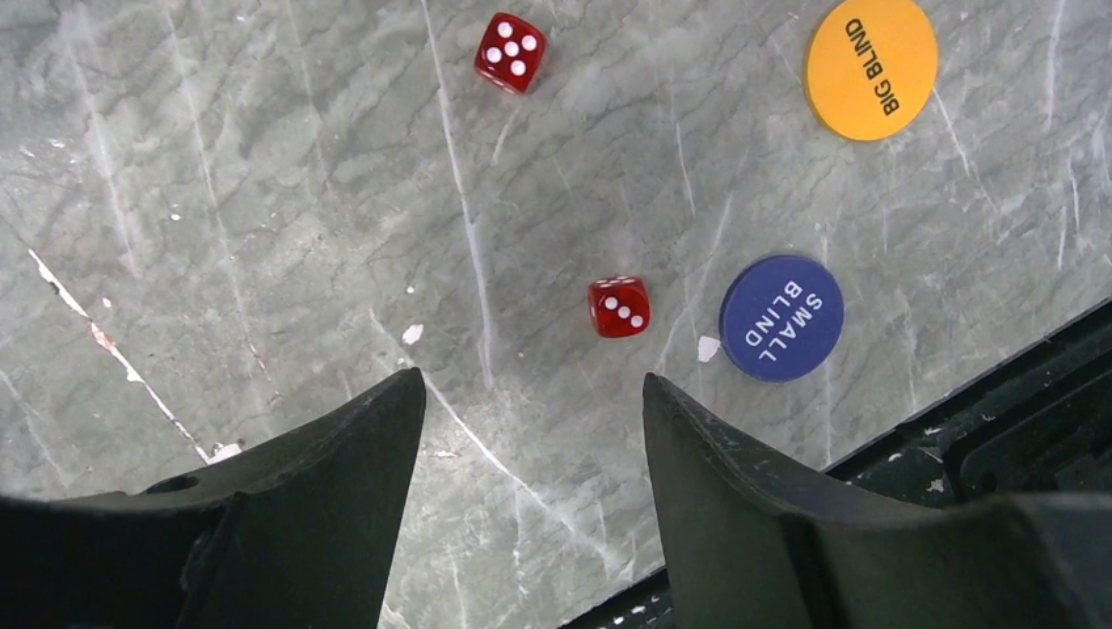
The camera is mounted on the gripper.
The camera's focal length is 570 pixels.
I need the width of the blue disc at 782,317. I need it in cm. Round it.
5
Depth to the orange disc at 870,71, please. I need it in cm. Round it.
19
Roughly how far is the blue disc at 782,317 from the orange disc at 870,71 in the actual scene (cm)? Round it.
9
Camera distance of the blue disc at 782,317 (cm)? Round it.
21
